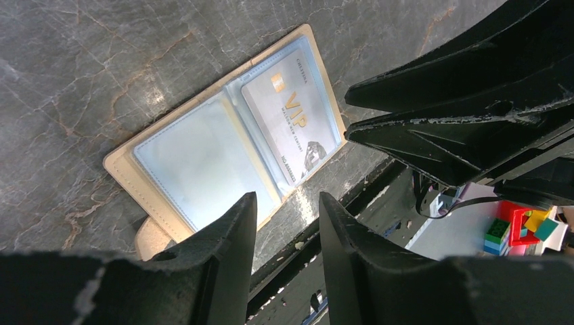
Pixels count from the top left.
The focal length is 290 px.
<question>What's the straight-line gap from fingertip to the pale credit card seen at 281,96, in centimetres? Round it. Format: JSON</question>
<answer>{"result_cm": 8}</answer>
